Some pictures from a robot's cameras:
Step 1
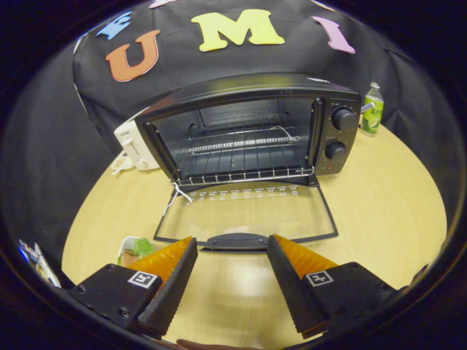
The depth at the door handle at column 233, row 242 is twenty centimetres.
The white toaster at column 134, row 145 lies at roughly thirty-two centimetres from the camera.
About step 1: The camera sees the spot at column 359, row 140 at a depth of thirty-three centimetres.
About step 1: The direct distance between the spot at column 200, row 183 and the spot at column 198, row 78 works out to forty-nine centimetres.
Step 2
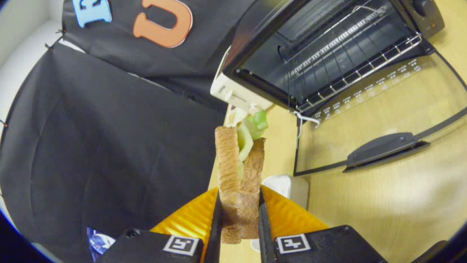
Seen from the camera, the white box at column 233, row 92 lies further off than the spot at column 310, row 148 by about eleven centimetres.
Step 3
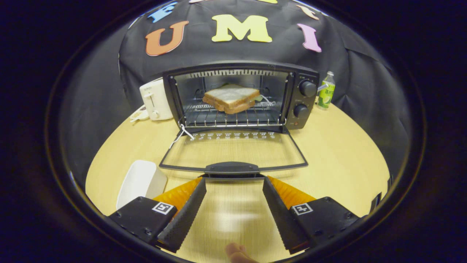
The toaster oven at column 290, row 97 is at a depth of twenty-two centimetres.
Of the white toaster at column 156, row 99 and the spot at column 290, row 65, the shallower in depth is the spot at column 290, row 65.
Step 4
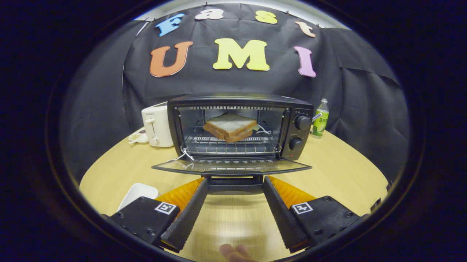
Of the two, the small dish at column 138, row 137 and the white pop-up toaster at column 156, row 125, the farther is the small dish.
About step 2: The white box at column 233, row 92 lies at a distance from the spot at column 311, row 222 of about thirty-seven centimetres.
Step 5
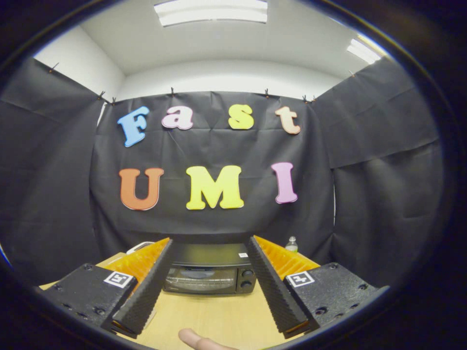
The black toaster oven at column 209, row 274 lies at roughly thirty-nine centimetres from the camera.
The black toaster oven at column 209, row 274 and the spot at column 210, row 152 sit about seventy-nine centimetres from each other.
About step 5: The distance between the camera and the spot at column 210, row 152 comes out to ninety-eight centimetres.
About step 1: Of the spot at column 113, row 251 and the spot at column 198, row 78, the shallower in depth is the spot at column 113, row 251.
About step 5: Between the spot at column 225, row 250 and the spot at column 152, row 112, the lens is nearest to the spot at column 225, row 250.
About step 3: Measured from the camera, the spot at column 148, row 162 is fifteen centimetres away.
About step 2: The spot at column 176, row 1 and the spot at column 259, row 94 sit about fifty-seven centimetres from each other.
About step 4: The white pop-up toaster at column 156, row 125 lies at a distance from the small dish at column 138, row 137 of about twenty centimetres.
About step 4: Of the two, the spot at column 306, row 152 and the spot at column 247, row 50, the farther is the spot at column 247, row 50.
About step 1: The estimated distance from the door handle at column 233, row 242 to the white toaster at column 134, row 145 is thirty-four centimetres.
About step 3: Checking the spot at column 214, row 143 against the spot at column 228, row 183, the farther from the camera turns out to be the spot at column 214, row 143.
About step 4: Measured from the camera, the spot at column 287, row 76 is fifty-nine centimetres away.
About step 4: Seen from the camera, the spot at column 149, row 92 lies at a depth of fifty-three centimetres.
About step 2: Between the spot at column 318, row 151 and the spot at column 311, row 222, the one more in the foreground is the spot at column 311, row 222.
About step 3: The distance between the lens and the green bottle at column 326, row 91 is thirty-three centimetres.
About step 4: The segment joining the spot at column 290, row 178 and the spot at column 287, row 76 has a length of sixty-five centimetres.
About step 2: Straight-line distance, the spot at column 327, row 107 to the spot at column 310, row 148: nine centimetres.
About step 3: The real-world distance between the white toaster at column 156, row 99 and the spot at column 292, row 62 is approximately seventy-one centimetres.
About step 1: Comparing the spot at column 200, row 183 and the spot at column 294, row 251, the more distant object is the spot at column 200, row 183.
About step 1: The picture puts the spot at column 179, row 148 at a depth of twenty-nine centimetres.
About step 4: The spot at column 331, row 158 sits thirty centimetres from the camera.
